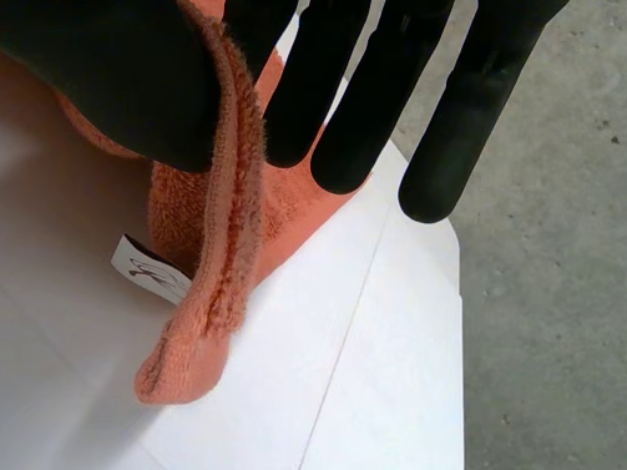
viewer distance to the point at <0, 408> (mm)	135
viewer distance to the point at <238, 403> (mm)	208
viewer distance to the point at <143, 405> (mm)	172
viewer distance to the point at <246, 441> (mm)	202
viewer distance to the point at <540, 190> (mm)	633
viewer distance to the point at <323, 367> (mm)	268
